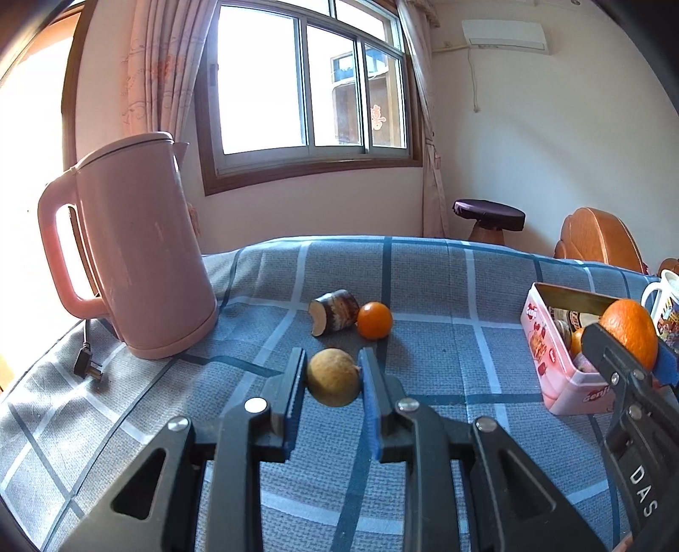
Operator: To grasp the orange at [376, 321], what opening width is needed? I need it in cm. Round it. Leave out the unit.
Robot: 3
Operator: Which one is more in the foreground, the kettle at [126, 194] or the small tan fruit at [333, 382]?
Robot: small tan fruit
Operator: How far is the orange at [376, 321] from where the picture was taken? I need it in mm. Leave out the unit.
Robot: 240
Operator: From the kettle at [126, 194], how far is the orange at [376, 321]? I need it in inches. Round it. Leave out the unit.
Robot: 11
